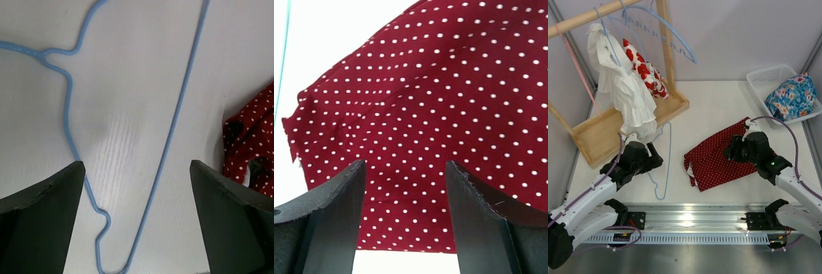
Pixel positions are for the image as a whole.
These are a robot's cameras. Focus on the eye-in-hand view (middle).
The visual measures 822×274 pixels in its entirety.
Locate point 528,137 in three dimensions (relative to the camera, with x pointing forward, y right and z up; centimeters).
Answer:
(22.4, 10.1, 0.0)

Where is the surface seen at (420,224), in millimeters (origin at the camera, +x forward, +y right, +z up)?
(256, 10, -87)

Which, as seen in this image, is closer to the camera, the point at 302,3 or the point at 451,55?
the point at 451,55

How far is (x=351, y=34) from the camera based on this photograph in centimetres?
32.5

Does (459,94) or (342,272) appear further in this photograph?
(459,94)

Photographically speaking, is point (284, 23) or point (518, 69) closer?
point (518, 69)

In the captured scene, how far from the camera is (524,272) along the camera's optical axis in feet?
0.18

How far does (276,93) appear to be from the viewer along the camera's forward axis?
37.4 cm

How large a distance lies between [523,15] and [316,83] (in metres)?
0.23

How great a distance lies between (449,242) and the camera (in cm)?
24.5

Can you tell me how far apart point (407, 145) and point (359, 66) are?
0.10m

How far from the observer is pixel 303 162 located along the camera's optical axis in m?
0.30

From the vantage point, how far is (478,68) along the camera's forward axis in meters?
0.24

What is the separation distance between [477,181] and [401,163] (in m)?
0.17

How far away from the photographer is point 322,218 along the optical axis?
0.07 metres

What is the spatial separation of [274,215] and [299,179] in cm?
30.8

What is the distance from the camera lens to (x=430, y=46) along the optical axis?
0.25 metres
